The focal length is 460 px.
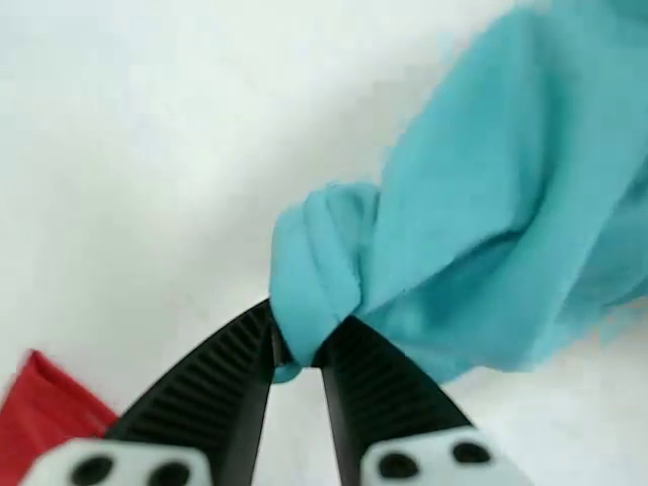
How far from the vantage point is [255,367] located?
103 millimetres

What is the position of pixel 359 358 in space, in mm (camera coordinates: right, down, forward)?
(9, 28, 109)

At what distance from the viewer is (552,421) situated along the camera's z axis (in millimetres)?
198

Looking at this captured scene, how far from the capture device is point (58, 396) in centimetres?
26.1

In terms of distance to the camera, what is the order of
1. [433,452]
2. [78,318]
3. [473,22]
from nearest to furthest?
[433,452] < [473,22] < [78,318]

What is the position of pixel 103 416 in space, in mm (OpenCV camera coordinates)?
(-122, 96, 254)

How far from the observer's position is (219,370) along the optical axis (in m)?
0.10

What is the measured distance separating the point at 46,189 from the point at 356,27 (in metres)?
0.19

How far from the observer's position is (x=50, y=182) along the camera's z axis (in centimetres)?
25.5

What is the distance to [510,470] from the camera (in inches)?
2.78

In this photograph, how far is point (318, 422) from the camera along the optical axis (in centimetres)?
22.6

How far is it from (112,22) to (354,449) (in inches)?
9.52

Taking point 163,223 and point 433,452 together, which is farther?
point 163,223

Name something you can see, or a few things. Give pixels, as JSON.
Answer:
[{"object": "teal shirt", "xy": [486, 223]}]

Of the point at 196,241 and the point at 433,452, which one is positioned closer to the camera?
the point at 433,452

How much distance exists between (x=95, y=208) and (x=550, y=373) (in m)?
0.24

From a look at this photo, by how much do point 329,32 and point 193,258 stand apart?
0.13 metres

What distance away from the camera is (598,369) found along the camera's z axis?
192 millimetres
